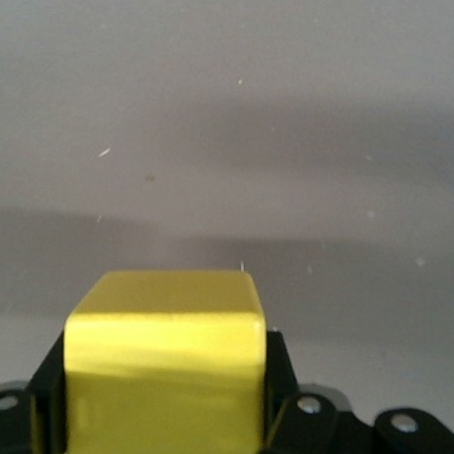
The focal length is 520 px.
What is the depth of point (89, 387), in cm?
13.3
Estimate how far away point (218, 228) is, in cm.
24.0
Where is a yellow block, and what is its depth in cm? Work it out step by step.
Location: (162, 346)
Opposite edges: (67, 381), (263, 381)
Size in the image = 263 - 67 = 196 px
True size ≈ 5.0 cm
Depth = focal length · true size / size in the image = 520 · 5.0 / 196 = 13.3 cm
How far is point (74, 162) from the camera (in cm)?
23.1
